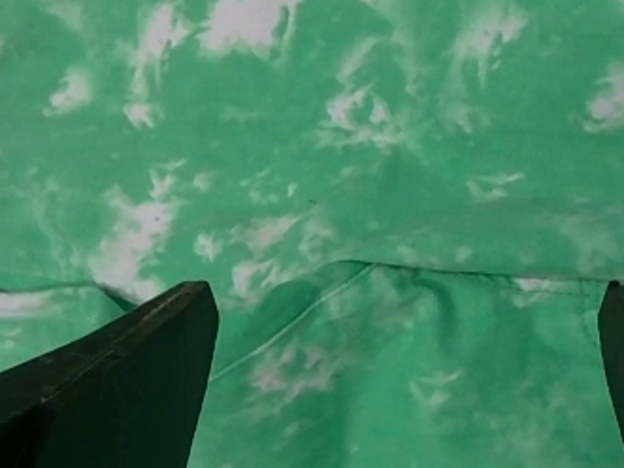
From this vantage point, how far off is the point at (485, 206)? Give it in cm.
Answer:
It's 30.5cm away.
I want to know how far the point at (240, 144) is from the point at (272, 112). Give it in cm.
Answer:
It comes to 2.2cm.
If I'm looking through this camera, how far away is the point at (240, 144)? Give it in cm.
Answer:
Close to 35.7cm.
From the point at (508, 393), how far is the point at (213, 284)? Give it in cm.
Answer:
They're about 14.6cm apart.
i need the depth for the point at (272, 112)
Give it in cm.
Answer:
Roughly 35.2cm from the viewpoint.
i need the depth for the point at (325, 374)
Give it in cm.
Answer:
Maybe 30.6cm.
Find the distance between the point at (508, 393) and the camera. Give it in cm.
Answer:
Estimated at 29.0cm.
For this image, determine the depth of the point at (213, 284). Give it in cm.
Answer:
It's 35.9cm away.
